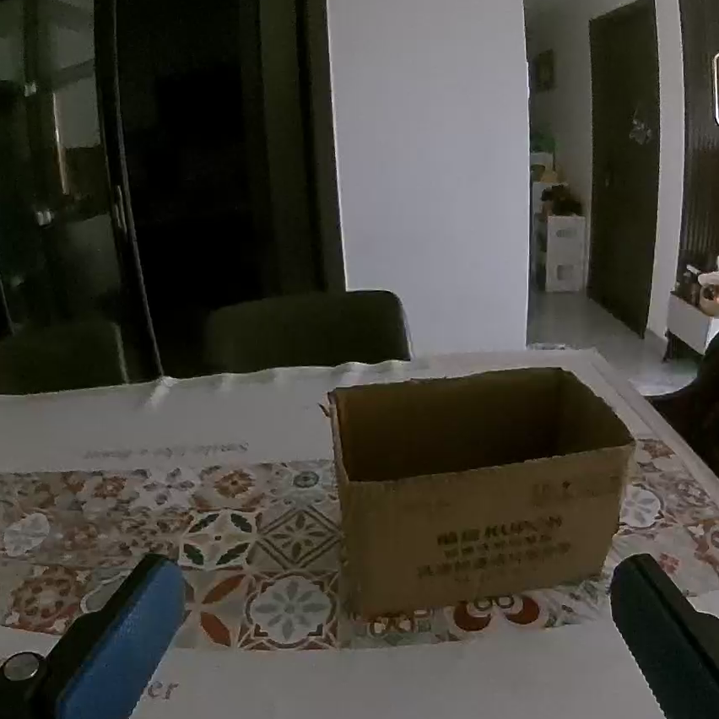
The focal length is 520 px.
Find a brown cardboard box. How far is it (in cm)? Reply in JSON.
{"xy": [476, 486], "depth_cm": 36.0}
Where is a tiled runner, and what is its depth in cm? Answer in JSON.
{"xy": [25, 551], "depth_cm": 48.4}
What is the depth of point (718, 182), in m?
2.125
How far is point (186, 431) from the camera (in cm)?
72.0
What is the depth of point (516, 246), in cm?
156.3
